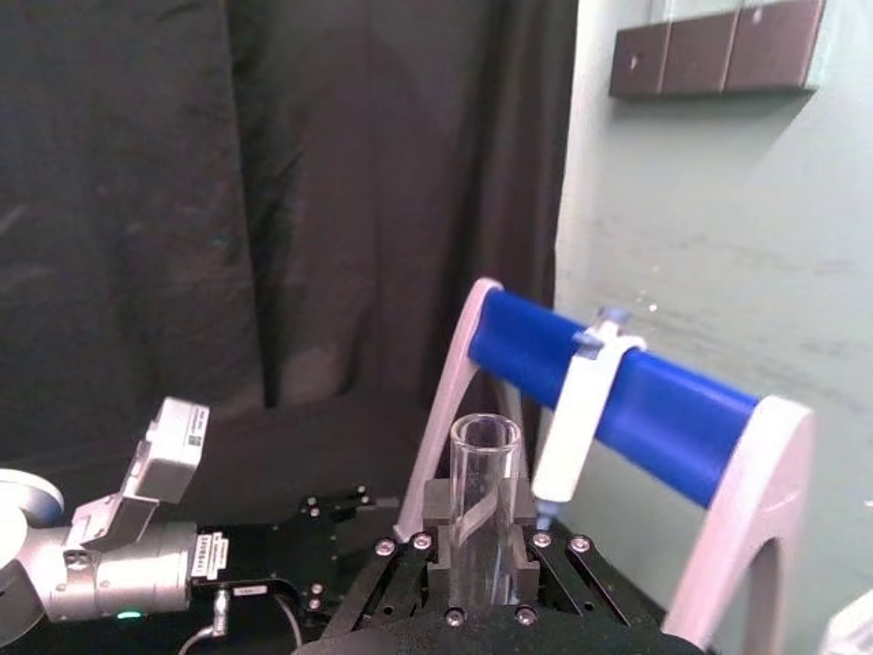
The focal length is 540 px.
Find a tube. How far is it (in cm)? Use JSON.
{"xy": [486, 440], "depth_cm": 14.4}
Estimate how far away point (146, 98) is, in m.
0.599
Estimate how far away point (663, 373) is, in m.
0.339
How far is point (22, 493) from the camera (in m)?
0.353
